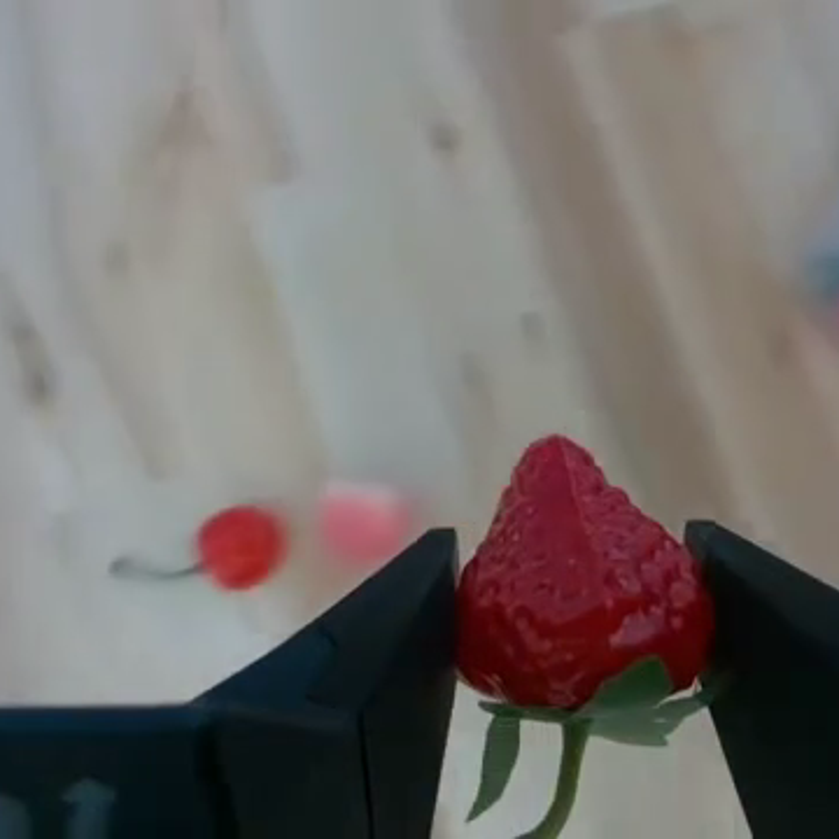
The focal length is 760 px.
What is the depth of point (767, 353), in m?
0.273
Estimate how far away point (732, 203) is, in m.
0.280
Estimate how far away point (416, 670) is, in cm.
7.4
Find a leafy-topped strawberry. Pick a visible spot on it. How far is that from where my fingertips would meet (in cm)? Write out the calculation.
Where the fingertips would meet: pixel (569, 559), depth ~ 11.0 cm
Leafy-topped strawberry: pixel (581, 597), depth ~ 8.1 cm
Forward = object depth - fingertip depth = 8.1 - 11.0 = -2.9 cm
Right of the fingertips ~ -0.1 cm
Down from the fingertips ~ -0.1 cm
Straight-line distance = sqrt(forward**2 + right**2 + down**2) = sqrt((-2.9)**2 + (-0.1)**2 + (-0.1)**2) = 2.9 cm
